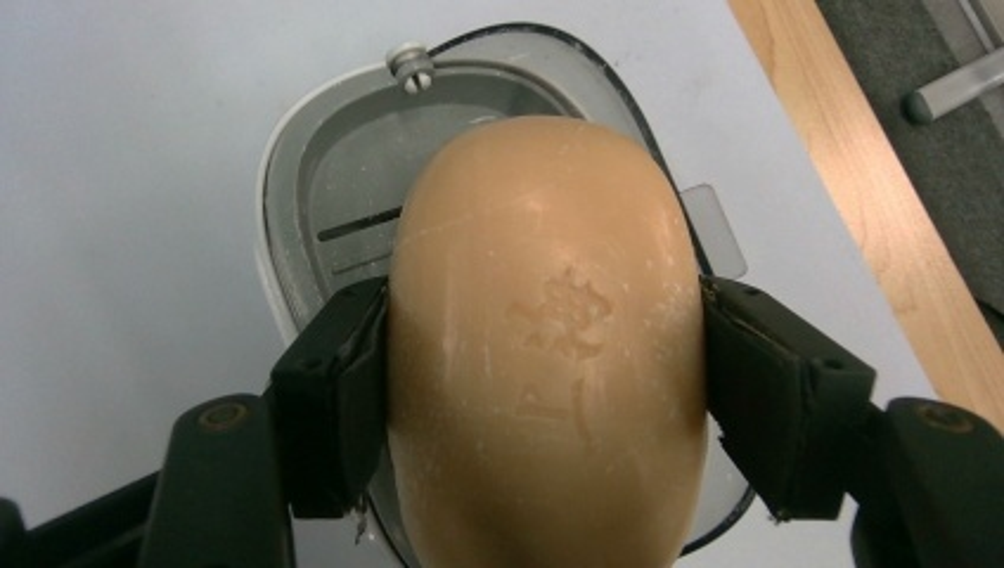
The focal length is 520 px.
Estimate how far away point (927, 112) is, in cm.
95.5
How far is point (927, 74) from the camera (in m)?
1.006
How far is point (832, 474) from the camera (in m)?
0.070
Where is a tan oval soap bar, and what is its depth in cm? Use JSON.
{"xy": [545, 424], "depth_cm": 7.4}
